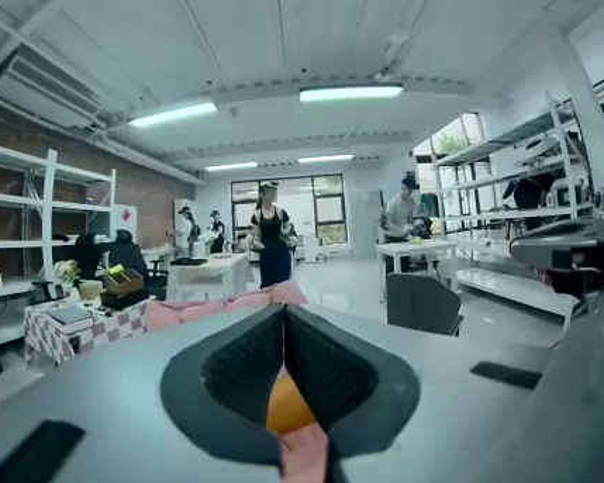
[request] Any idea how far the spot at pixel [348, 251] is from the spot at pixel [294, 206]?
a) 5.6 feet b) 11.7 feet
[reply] a)
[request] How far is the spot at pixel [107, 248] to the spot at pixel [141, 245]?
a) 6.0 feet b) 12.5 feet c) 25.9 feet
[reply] a)
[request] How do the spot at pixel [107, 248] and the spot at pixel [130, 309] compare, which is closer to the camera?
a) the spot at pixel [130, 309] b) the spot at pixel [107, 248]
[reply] a)
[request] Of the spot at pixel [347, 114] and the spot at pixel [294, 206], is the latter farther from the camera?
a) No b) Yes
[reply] b)
